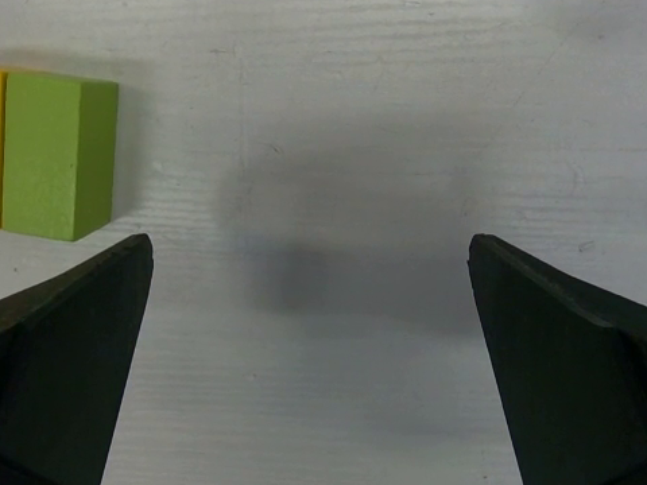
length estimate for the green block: 4.9 cm.
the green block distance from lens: 15.5 cm.
